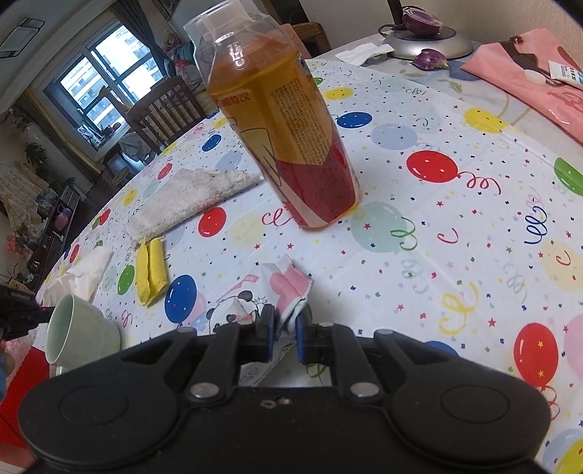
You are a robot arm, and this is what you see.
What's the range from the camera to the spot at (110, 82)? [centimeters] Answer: about 321 cm
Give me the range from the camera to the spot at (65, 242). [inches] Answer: about 101 in
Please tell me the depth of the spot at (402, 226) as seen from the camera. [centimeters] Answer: about 19 cm
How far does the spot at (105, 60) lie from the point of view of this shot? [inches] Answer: about 116 in
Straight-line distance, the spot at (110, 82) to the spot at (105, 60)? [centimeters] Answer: about 45 cm
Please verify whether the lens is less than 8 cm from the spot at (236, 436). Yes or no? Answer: yes
